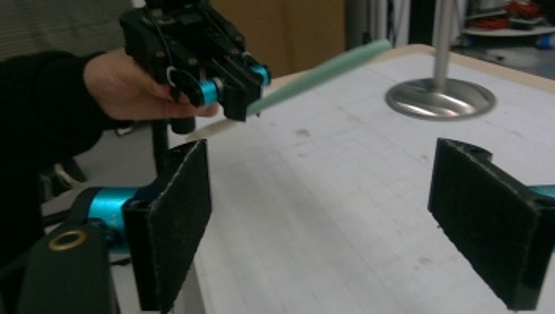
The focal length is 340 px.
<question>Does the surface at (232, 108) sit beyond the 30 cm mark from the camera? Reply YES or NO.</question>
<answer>NO</answer>
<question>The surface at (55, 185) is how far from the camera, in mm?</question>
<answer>Roughly 1650 mm from the viewpoint.</answer>
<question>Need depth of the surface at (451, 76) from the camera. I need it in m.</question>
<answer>That's 0.55 m.</answer>
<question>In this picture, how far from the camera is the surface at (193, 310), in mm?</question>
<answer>The depth is 254 mm.</answer>
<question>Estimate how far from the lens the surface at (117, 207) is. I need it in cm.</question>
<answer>Roughly 7 cm.</answer>
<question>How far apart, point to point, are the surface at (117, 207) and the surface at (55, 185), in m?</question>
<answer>It comes to 1.88 m.</answer>
